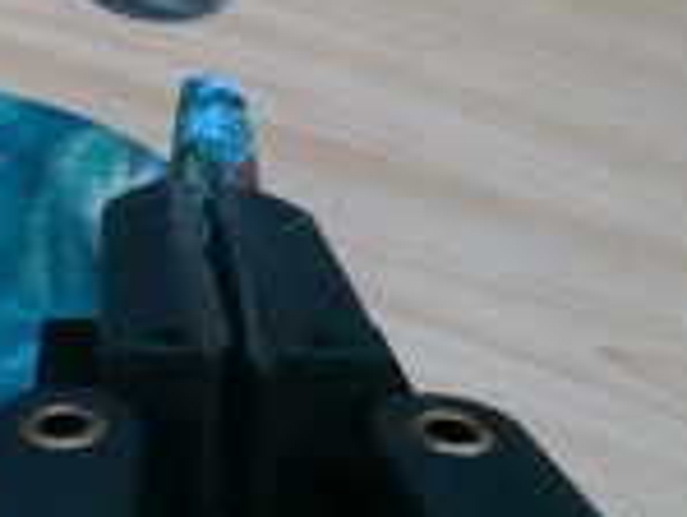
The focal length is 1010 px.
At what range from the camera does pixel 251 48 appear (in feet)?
0.890

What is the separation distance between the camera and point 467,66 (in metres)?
0.292

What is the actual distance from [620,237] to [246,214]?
178mm

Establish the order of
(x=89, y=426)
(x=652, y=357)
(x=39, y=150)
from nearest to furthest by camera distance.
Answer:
(x=89, y=426)
(x=39, y=150)
(x=652, y=357)

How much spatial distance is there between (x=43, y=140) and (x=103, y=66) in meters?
0.050

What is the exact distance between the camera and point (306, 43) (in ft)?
0.914

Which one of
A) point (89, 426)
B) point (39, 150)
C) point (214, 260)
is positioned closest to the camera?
point (89, 426)

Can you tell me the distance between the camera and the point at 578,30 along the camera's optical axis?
319 millimetres

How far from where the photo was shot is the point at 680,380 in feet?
0.788

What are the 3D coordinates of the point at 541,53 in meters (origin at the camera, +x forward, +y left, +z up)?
(0.306, -0.055, 0.060)

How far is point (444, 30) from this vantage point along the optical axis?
0.985ft

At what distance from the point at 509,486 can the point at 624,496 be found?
0.517 feet

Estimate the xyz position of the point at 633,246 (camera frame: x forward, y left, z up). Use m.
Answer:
(0.263, -0.067, 0.003)

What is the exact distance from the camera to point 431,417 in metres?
0.074

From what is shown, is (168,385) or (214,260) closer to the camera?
(168,385)

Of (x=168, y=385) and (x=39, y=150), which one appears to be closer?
(x=168, y=385)

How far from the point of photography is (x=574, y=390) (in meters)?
0.230

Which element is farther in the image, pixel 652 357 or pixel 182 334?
pixel 652 357

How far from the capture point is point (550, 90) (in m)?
0.295

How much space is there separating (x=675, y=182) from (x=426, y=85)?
6.7 cm

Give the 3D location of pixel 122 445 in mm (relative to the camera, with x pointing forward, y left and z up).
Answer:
(66, 15, -12)

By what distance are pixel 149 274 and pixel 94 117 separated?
0.160m
